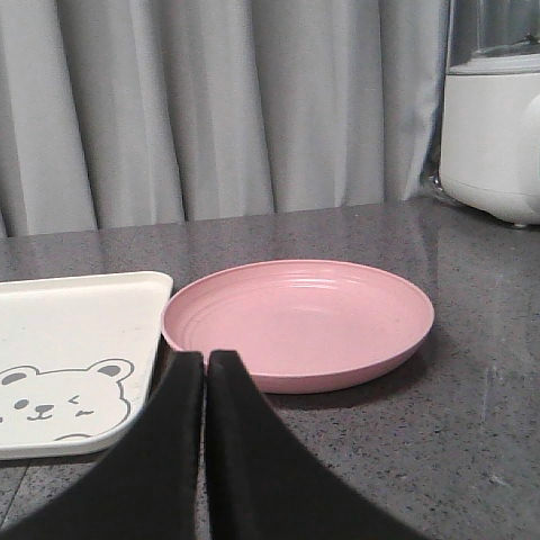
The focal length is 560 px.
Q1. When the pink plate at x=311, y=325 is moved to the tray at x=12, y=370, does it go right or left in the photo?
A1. Left.

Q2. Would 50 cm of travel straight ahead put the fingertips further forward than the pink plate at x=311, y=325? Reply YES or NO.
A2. YES.

